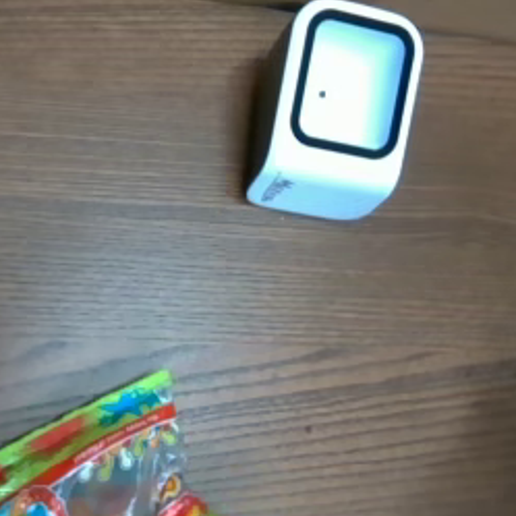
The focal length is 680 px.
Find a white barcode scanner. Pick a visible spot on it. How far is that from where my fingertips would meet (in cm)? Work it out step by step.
Where the fingertips would meet: at (155, 481), depth ≈ 9.5 cm
White barcode scanner: at (336, 96), depth ≈ 41.6 cm
Forward = object depth − fingertip depth = 41.6 − 9.5 = 32.1 cm
Right of the fingertips ≈ 10.9 cm
Down from the fingertips ≈ -12.4 cm
Straight-line distance = √(forward² + right² + down²) = √(32.1² + 10.9² + (-12.4)²) = 36.1 cm
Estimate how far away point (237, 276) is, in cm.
45.2
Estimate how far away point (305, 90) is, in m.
0.412
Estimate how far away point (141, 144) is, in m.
0.461
